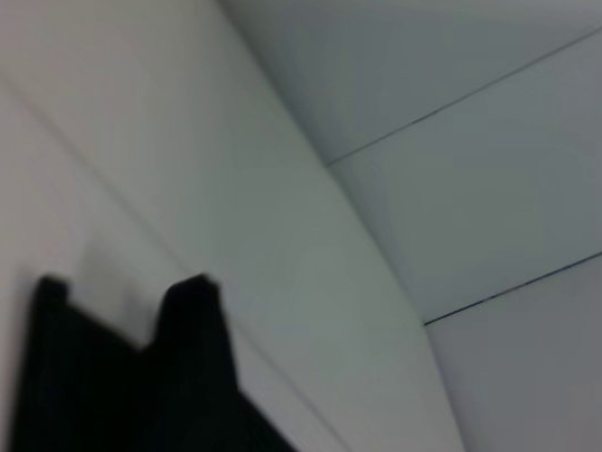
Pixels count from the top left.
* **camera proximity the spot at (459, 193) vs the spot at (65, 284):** the spot at (65, 284)
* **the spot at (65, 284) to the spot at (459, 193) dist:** 882 mm
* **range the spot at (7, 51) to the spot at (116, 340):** 162 mm
